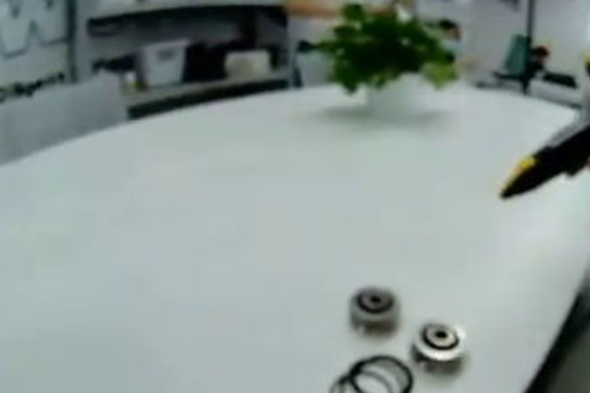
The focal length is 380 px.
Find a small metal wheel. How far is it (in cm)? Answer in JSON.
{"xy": [377, 307], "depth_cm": 29.5}
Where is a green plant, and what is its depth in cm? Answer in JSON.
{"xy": [377, 47], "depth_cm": 83.2}
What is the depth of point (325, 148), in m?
0.731
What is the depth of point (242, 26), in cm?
254.3
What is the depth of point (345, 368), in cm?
26.8
